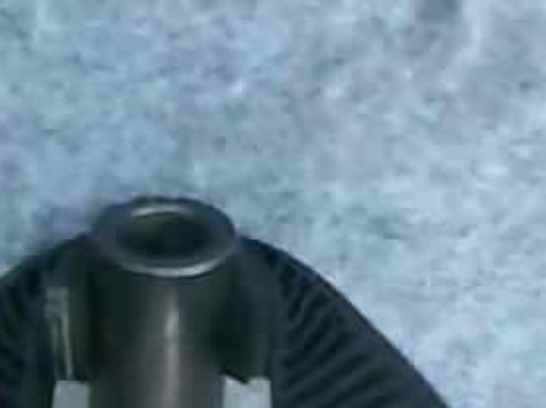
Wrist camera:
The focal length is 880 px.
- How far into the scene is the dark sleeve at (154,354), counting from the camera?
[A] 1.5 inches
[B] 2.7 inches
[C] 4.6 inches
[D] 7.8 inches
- C
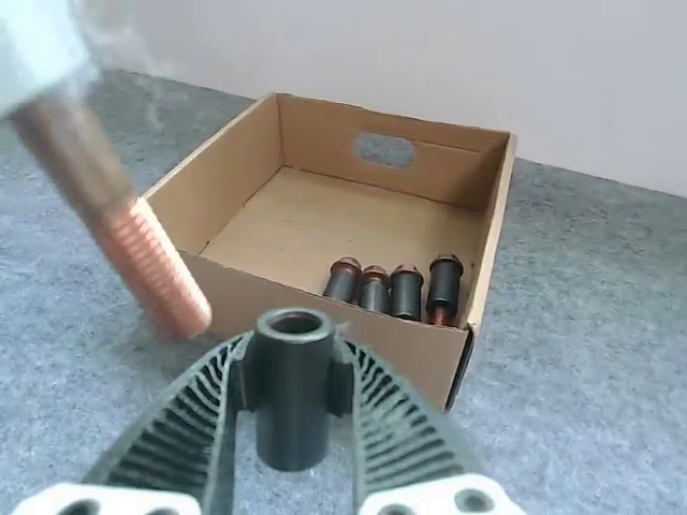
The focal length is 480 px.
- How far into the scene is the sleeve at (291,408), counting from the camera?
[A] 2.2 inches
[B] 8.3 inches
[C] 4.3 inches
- C
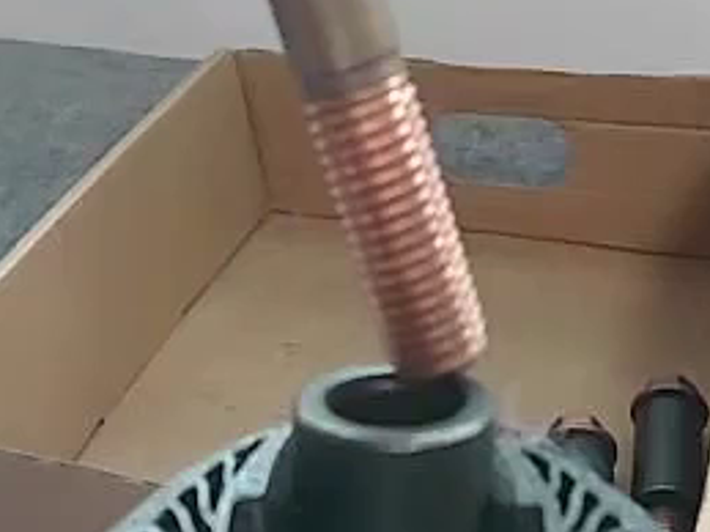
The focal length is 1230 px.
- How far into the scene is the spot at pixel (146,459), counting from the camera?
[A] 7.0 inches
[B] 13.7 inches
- B
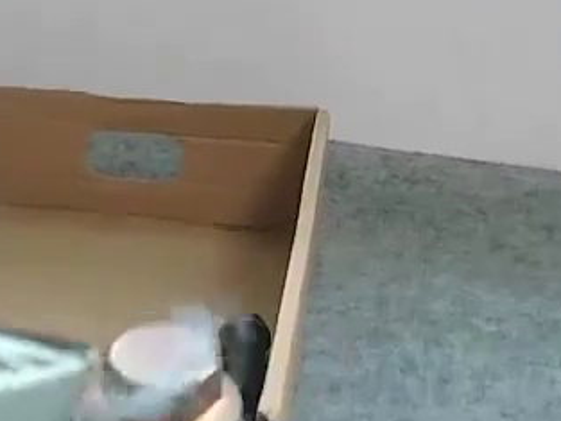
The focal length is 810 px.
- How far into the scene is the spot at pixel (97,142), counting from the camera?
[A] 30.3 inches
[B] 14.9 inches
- B
